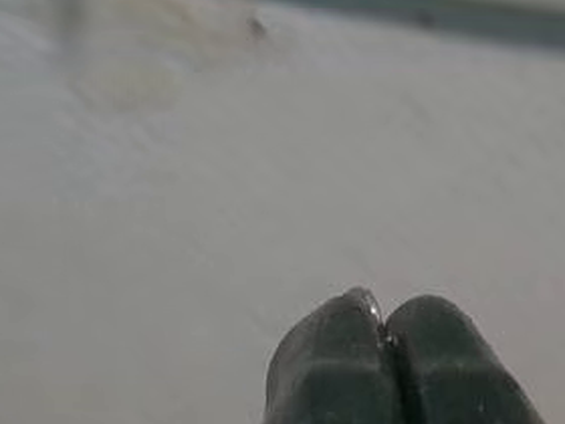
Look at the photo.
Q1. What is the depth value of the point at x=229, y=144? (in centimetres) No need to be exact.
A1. 26 centimetres, roughly.

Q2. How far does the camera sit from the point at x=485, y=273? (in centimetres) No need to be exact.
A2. Somewhere near 25 centimetres.

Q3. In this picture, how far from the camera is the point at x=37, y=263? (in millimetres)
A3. About 312 millimetres from the camera.

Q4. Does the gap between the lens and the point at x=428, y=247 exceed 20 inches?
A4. No

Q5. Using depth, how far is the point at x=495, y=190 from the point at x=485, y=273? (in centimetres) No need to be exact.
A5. Close to 3 centimetres.

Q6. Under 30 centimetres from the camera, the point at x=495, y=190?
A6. Yes

